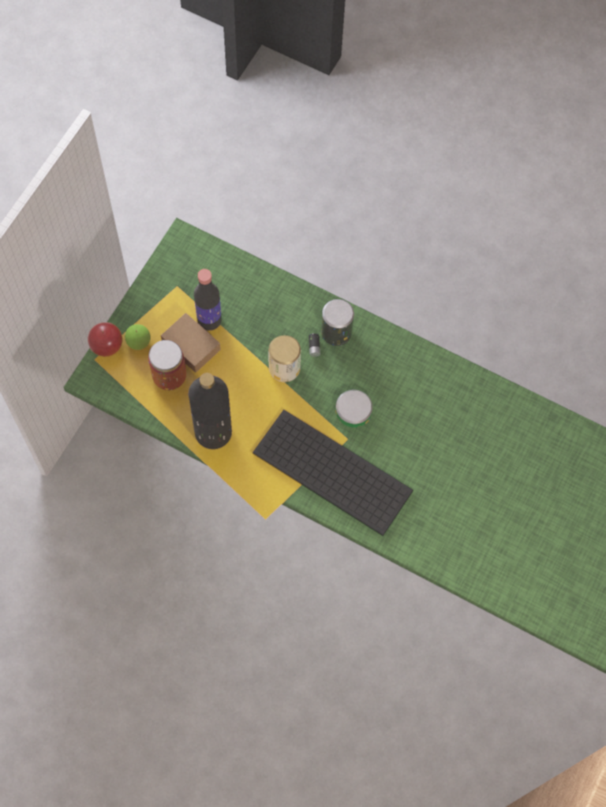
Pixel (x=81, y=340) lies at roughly 3.8m from the camera.
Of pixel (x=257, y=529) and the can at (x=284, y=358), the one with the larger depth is pixel (x=257, y=529).
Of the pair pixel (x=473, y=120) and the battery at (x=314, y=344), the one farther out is pixel (x=473, y=120).
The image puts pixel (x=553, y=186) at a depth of 4.5m.
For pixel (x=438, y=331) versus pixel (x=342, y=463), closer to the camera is pixel (x=342, y=463).
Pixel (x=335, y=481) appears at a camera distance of 3.1m.
